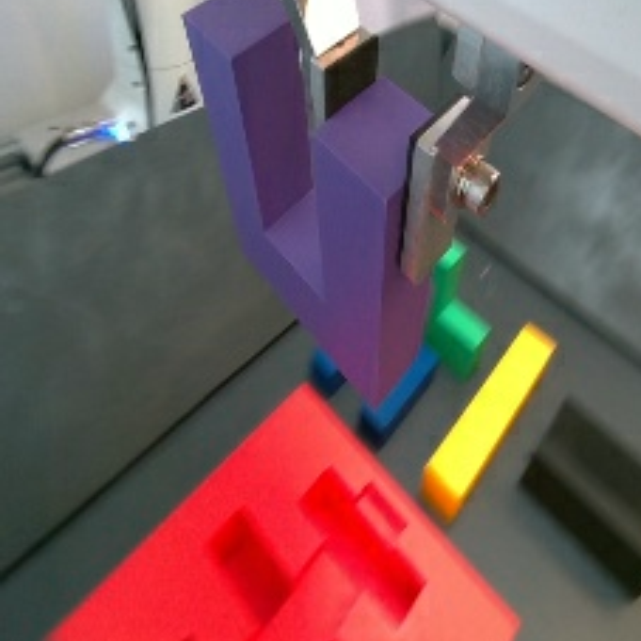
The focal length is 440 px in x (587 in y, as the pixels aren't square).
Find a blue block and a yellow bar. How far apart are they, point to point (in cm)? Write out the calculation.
Blue block: pixel (385, 419), depth ≈ 43.5 cm
Yellow bar: pixel (458, 464), depth ≈ 40.6 cm
Offset across the image ≈ 7.0 cm
Depth offset = 43.5 - 40.6 = 2.9 cm
Distance = sqrt(offset across the image^2 + depth offset^2) = sqrt(7.0^2 + 2.9^2) = 7.6 cm
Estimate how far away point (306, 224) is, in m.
0.205
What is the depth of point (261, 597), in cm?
35.4
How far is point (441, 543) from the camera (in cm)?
34.8
